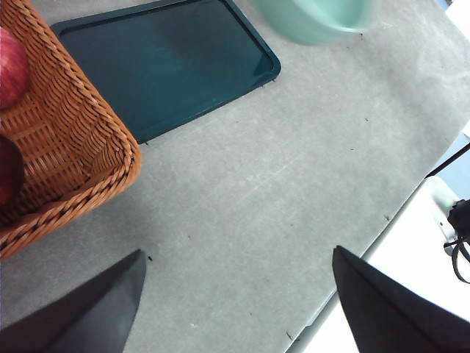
From the middle of the image, which direction, right or left, should a sideways sweep go so that it meets the basket seen at x=82, y=156 on its way to the border? left
Suppose a hand presses on the camera-view right side of the red apple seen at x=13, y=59 and shoves it sideways; will the red apple go toward the gripper or away from the gripper? away from the gripper
